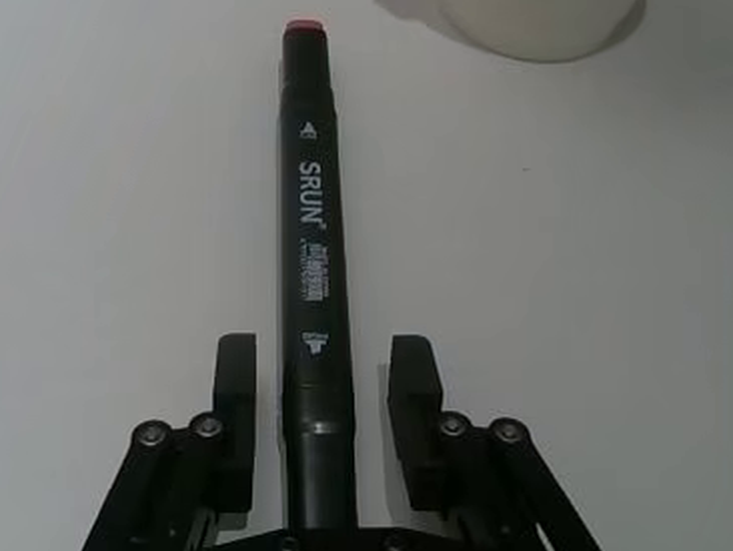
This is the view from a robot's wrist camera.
**Between the spot at (481, 7) and the pen located at (317, 241), which is further from where the shot was taken?**
the spot at (481, 7)

**Between the spot at (635, 249) and the spot at (149, 333), which is nearer the lens?**
the spot at (149, 333)

**How far is the spot at (71, 423) located from the pen located at (317, 241)? Roughly is fine.**
3 in

**Tell me if the spot at (141, 393) is farther away than the spot at (225, 111). Yes or no?**
no

